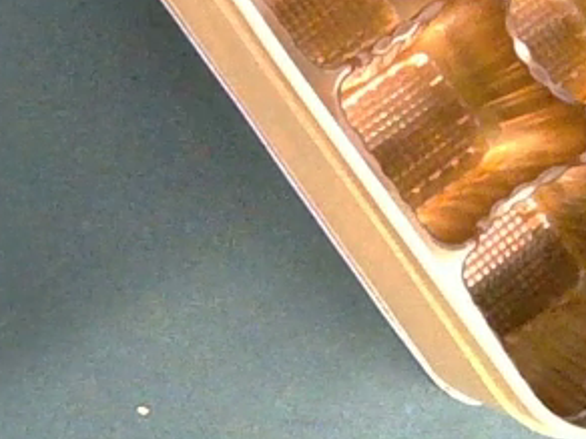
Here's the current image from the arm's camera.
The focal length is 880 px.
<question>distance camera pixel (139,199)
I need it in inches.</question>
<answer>8.5</answer>
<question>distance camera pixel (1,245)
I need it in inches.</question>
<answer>8.3</answer>
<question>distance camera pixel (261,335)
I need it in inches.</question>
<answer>8.7</answer>
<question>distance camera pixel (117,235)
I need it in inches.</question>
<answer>8.5</answer>
